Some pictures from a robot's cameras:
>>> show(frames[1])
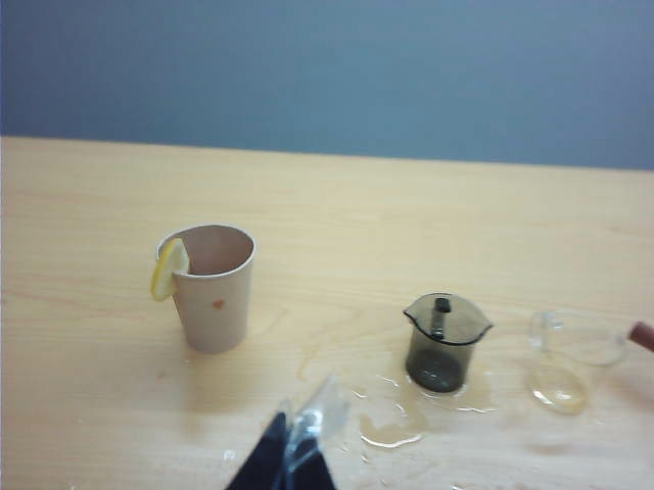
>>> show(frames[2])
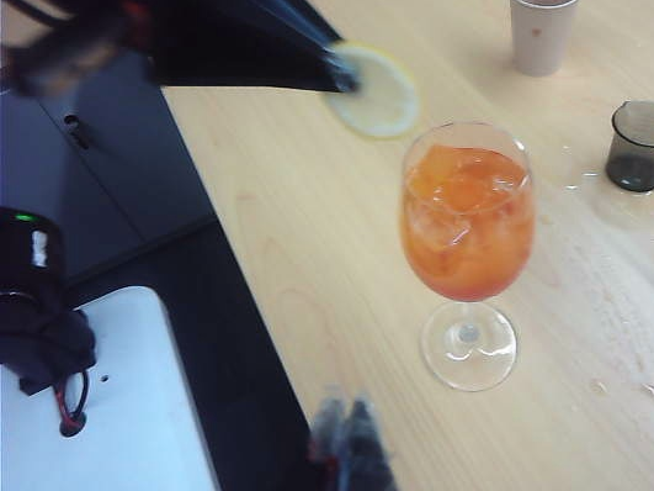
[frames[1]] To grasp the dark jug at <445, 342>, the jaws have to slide right.
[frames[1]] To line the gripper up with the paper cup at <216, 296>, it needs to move 8.5 cm left.
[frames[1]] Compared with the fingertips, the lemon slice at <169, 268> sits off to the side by 11.1 cm left.
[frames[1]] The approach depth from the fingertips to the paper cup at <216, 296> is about 22.9 cm.
